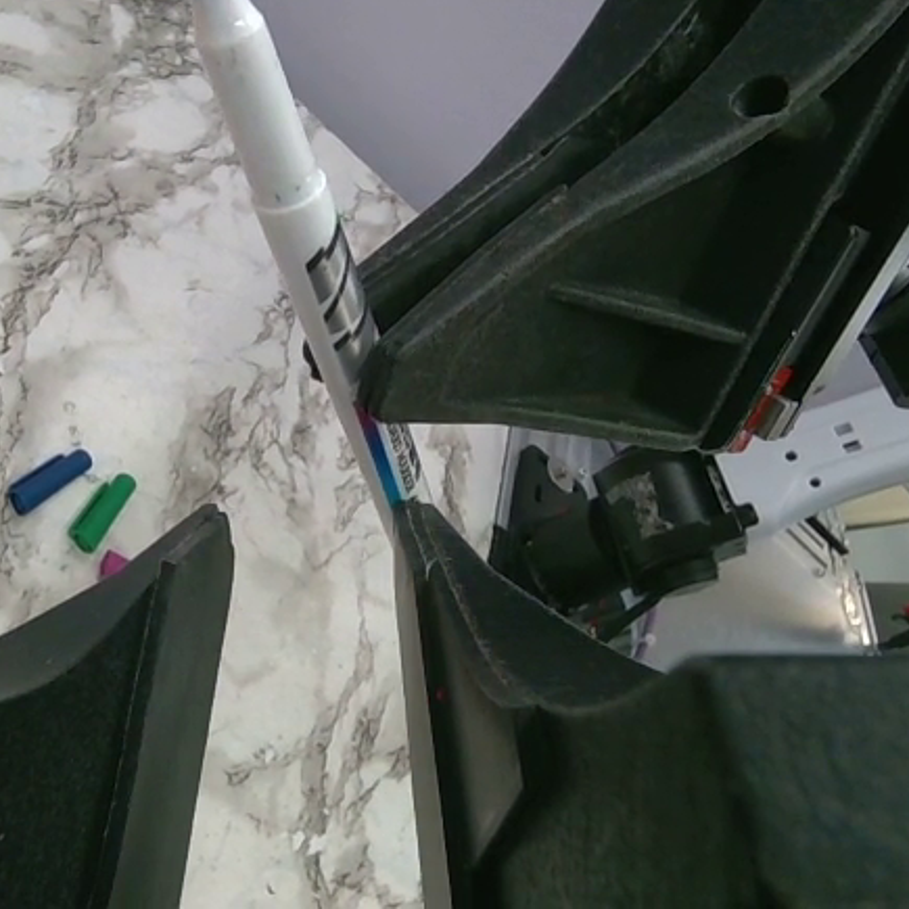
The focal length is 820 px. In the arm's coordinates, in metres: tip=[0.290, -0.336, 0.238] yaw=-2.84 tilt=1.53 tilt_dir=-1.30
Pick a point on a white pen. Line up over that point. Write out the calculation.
White pen: pixel (289, 189)
Where the gripper would land: (310, 520)
Error right in the picture ≈ -0.042 m
Error up in the picture ≈ 0.007 m
Picture right, in the arm's axes = (cos(yaw), sin(yaw)) = (cos(-2.84), sin(-2.84)) = (-0.955, -0.297)
Picture up, in the arm's axes = (-sin(yaw), cos(yaw)) = (0.297, -0.955)
Move = error right * picture right + error up * picture up = -0.042 * (-0.955, -0.297) + 0.007 * (0.297, -0.955) = (0.042, 0.006) m
Goal = tip + move = (0.290, -0.336) + (0.042, 0.006) = (0.332, -0.330) m
Length of the move = sqrt(0.042^2 + 0.006^2) = 0.042 m
Already lined up (within 0.02 m)? 0.042 >= 0.02, so no
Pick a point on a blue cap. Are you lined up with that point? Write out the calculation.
Blue cap: pixel (30, 492)
Where the gripper would land: (310, 520)
Error right in the picture ≈ 0.002 m
Error up in the picture ≈ 0.108 m
Picture right, in the arm's axes = (cos(yaw), sin(yaw)) = (cos(-2.84), sin(-2.84)) = (-0.955, -0.297)
Picture up, in the arm's axes = (-sin(yaw), cos(yaw)) = (0.297, -0.955)
Move = error right * picture right + error up * picture up = 0.002 * (-0.955, -0.297) + 0.108 * (0.297, -0.955) = (0.030, -0.104) m
Goal = tip + move = (0.290, -0.336) + (0.030, -0.104) = (0.320, -0.440) m
Length of the move = sqrt(0.030^2 + (-0.104)^2) = 0.108 m
Lined up (within 0.02 m)? 0.108 >= 0.02, so no
